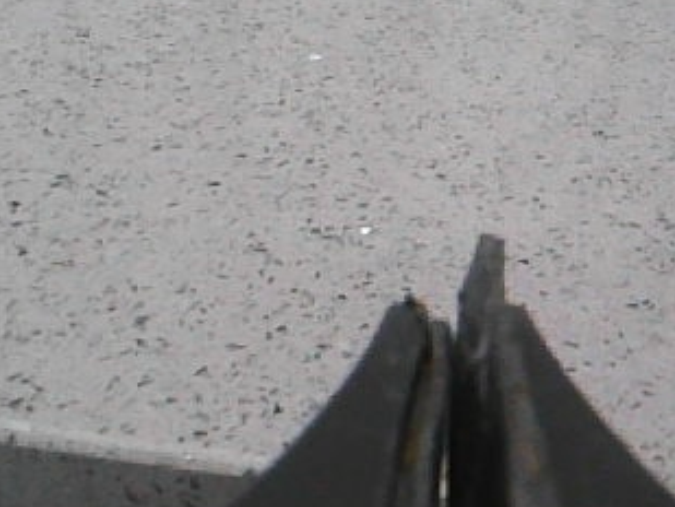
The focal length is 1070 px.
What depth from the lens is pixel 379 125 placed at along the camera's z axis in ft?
0.928

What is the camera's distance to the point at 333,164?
267mm

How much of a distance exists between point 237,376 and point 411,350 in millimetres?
99

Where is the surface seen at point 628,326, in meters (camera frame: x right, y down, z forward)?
(0.060, 0.015, 0.220)

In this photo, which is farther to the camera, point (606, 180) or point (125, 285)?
point (606, 180)

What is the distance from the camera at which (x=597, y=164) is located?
270 millimetres

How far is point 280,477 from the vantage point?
0.083 m

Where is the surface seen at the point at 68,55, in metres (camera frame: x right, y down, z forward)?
(-0.075, -0.056, 0.308)

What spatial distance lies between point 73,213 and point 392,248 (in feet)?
0.233

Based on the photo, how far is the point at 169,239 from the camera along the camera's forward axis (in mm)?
241

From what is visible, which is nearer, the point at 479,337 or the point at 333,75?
the point at 479,337

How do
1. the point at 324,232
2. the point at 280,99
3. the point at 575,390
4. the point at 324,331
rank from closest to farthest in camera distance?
the point at 575,390 → the point at 324,331 → the point at 324,232 → the point at 280,99

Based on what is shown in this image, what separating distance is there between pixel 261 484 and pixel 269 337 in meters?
0.134

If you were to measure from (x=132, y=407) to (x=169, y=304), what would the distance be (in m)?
0.028

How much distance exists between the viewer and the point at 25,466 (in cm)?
19.7

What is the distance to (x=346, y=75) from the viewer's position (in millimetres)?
306

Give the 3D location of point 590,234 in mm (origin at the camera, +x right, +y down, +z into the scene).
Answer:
(59, -4, 246)

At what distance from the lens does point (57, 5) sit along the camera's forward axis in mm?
335

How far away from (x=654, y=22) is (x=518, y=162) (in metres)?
0.110

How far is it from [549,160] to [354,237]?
0.201 feet

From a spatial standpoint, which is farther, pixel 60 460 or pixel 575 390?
pixel 60 460

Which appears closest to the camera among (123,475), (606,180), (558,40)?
(123,475)

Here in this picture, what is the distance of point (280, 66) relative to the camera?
30.8 centimetres
